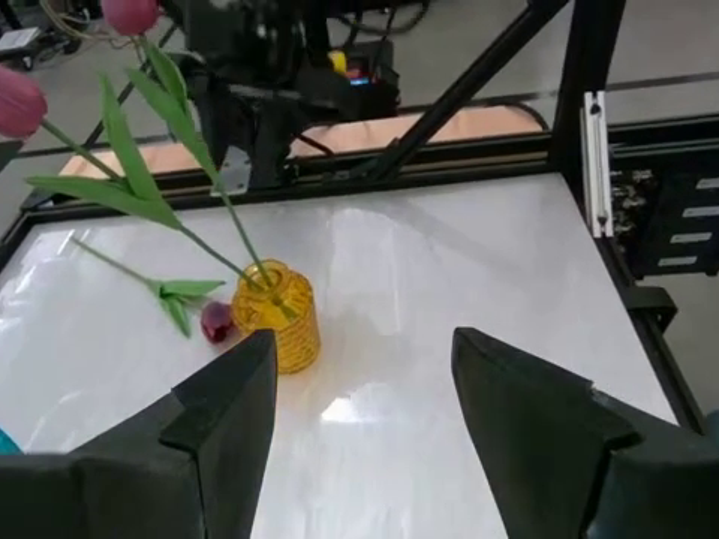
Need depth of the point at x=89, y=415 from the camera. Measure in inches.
About 17.4 inches.
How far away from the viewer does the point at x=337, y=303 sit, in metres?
Its depth is about 0.508 metres.
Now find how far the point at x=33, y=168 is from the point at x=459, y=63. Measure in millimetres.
They're about 2522 millimetres apart.
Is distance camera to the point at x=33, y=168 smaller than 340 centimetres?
Yes
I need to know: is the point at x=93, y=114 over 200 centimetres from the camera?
Yes
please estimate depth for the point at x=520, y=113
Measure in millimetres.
It's roughly 723 millimetres from the lens.
